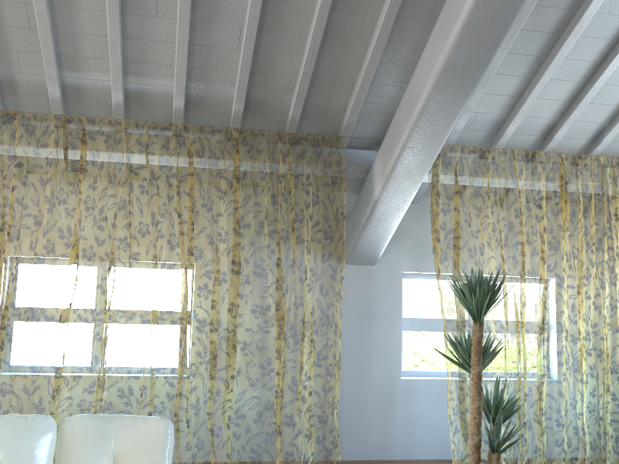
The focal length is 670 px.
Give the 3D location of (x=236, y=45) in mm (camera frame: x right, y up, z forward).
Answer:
(-490, 1242, 4428)

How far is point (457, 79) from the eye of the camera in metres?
4.03

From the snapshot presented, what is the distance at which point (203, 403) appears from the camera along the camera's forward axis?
10.0m

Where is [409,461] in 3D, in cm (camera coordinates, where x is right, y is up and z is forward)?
(85, -194, 578)

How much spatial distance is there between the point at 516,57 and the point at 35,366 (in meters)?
7.74

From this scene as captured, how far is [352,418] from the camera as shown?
18.9 feet

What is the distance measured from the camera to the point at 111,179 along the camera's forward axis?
35.3 feet

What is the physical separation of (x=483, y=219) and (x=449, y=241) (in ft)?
2.38

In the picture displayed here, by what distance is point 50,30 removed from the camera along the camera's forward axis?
4.14 meters

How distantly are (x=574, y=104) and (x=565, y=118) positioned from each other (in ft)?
0.47

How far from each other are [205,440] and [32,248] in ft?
12.6

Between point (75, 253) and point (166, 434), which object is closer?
point (166, 434)

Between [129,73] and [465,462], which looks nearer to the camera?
[129,73]

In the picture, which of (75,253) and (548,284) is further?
(75,253)

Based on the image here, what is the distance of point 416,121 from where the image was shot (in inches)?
171

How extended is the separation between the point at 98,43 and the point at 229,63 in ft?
2.85

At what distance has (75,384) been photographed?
9883 millimetres

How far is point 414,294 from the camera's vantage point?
616 cm

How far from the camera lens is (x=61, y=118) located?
10.5m

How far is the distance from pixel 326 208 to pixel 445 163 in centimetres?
216

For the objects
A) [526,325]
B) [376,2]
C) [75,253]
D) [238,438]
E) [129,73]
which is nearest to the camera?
[376,2]

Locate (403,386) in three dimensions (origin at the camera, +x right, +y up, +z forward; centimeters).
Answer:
(81, -134, 589)

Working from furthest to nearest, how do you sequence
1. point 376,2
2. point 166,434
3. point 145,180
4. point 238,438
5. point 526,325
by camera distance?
point 526,325 > point 145,180 > point 238,438 > point 376,2 > point 166,434
